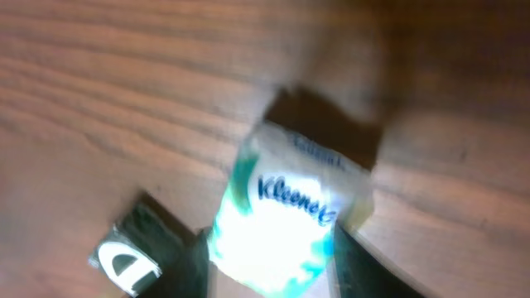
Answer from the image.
The packet near x=296, y=189: left or right of the hand? -> Right!
